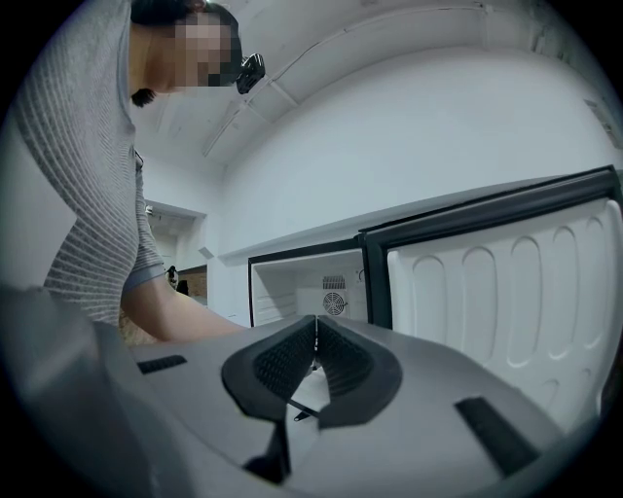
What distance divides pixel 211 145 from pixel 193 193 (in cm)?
84.2

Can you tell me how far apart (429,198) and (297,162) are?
43.89 inches

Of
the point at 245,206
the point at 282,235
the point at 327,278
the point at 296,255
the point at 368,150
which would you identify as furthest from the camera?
the point at 245,206

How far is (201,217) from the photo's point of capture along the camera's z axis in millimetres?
2096

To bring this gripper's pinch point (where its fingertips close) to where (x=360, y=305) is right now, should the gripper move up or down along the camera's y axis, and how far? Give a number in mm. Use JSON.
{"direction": "down", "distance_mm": 146}

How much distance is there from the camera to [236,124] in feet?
5.298

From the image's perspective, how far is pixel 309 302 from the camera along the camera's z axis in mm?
573

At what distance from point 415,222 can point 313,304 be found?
49.3cm

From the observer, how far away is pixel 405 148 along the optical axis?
0.763 m

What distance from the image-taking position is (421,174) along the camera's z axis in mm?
705

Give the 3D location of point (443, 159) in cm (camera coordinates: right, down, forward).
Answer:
(74.6, -50.4, 62.9)

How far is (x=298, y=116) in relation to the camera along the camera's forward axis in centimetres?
138.6

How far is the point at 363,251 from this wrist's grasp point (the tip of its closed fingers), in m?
0.141

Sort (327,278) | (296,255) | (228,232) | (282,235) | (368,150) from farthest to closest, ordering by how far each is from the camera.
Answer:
1. (228,232)
2. (282,235)
3. (368,150)
4. (327,278)
5. (296,255)

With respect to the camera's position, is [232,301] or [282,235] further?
[232,301]

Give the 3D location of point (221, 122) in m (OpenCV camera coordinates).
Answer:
(-1.450, -1.894, 1.646)

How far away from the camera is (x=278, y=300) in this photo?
530mm

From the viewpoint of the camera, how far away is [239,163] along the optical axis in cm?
201.3

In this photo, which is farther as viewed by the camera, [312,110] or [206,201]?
[206,201]

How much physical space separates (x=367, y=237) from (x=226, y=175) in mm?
2922

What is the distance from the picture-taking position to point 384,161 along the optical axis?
0.839 meters

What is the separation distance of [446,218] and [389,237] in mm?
74

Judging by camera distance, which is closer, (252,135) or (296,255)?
(296,255)

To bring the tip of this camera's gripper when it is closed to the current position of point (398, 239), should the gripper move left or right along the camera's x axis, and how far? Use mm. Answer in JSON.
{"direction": "right", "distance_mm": 114}

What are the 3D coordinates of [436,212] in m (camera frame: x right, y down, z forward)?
(0.147, -0.040, 0.149)

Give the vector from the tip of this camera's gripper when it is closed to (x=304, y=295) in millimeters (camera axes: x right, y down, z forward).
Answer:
(-41, 154, 483)

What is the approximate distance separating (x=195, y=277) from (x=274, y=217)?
3337 millimetres
